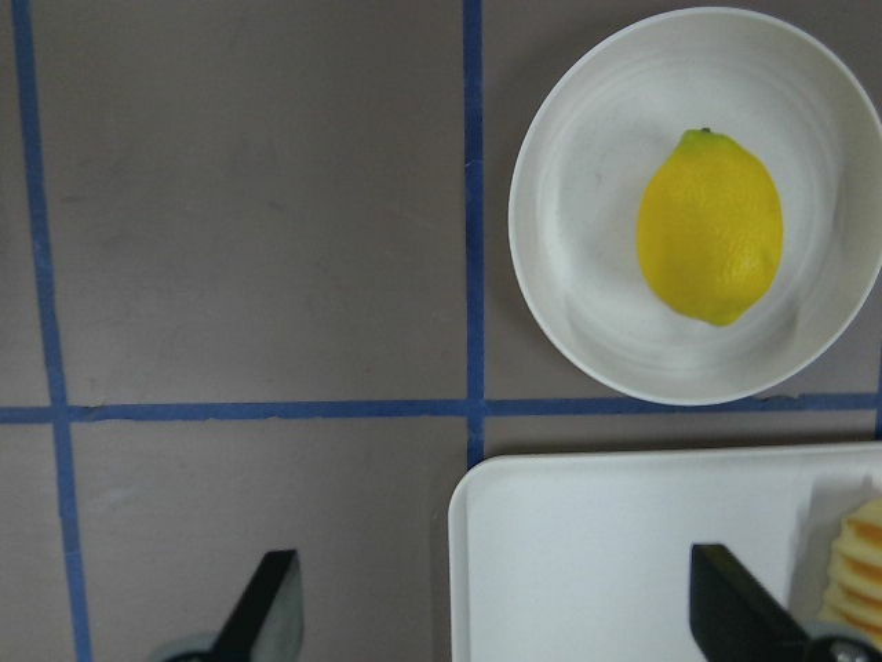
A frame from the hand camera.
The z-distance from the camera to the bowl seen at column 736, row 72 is 33.7 centimetres.
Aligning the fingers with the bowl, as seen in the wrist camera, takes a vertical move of 17.6 centimetres up.
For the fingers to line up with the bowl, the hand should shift 14.1 centimetres right.
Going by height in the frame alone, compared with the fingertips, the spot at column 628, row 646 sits lower.
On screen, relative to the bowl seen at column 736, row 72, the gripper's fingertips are lower.
